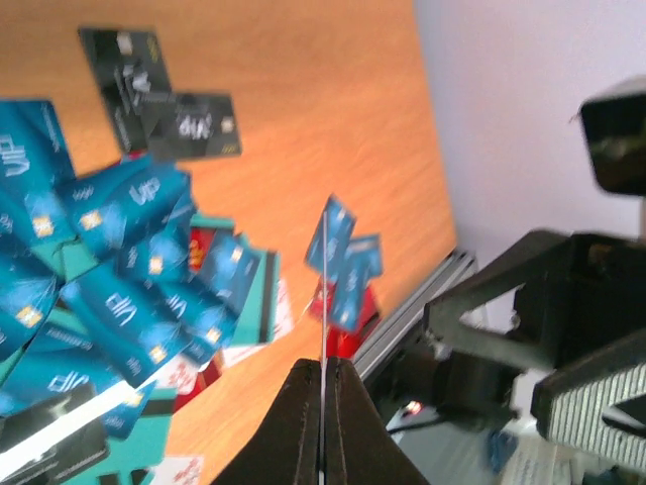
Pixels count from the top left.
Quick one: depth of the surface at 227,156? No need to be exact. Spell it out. thirteen inches
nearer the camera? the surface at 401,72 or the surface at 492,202 the surface at 401,72
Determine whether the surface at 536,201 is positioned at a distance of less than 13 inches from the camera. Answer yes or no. no
